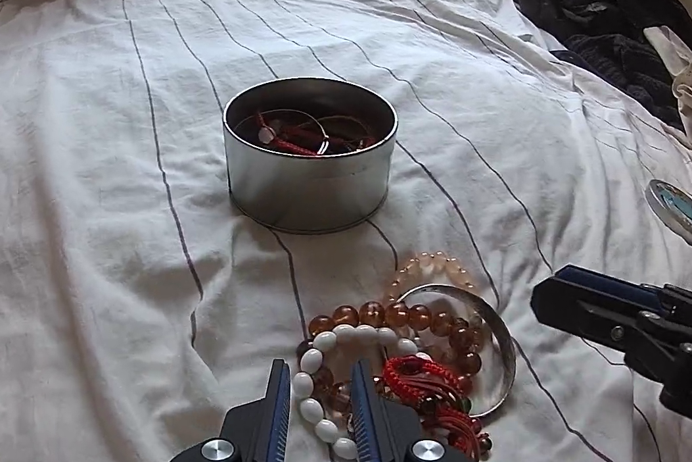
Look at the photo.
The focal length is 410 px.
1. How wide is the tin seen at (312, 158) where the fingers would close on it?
8.8 centimeters, roughly.
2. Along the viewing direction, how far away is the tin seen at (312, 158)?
Somewhere near 18.5 centimeters.
